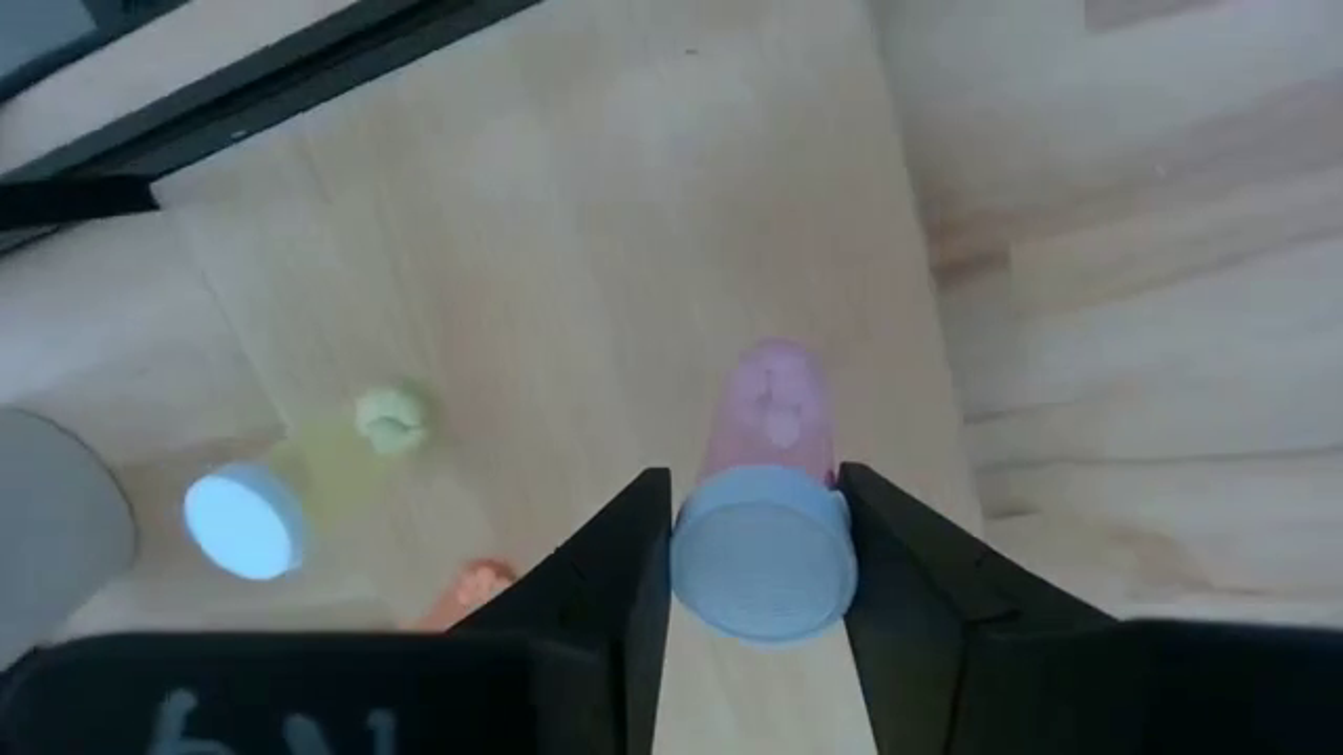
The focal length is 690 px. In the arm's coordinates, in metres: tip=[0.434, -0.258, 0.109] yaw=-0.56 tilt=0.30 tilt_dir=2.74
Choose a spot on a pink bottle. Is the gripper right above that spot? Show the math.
Pink bottle: pixel (775, 420)
Where the gripper would land: (748, 493)
Error right in the picture ~ 0.002 m
Error up in the picture ~ 0.007 m
Picture right, in the arm's axes = (cos(yaw), sin(yaw)) = (cos(-0.56), sin(-0.56)) = (0.847, -0.531)
Picture up, in the arm's axes = (-sin(yaw), cos(yaw)) = (0.531, 0.847)
Move = error right * picture right + error up * picture up = 0.002 * (0.847, -0.531) + 0.007 * (0.531, 0.847) = (0.005, 0.005) m
Target = tip + move = (0.434, -0.258) + (0.005, 0.005) = (0.439, -0.253) m
Distance to move = sqrt(0.005**2 + 0.005**2) = 0.007 m
Lined up (within 0.02 m)? 0.007 < 0.02, so yes
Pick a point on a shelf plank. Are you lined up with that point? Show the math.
Shelf plank: pixel (628, 250)
Where the gripper would land: (748, 493)
Error right in the picture ~ -0.042 m
Error up in the picture ~ 0.023 m
Picture right, in the arm's axes = (cos(yaw), sin(yaw)) = (cos(-0.56), sin(-0.56)) = (0.847, -0.531)
Picture up, in the arm's axes = (-sin(yaw), cos(yaw)) = (0.531, 0.847)
Move = error right * picture right + error up * picture up = -0.042 * (0.847, -0.531) + 0.023 * (0.531, 0.847) = (-0.023, 0.042) m
Target = tip + move = (0.434, -0.258) + (-0.023, 0.042) = (0.411, -0.216) m
Distance to move = sqrt((-0.023)**2 + 0.042**2) = 0.048 m
Lined up (within 0.02 m)? 0.048 >= 0.02, so no
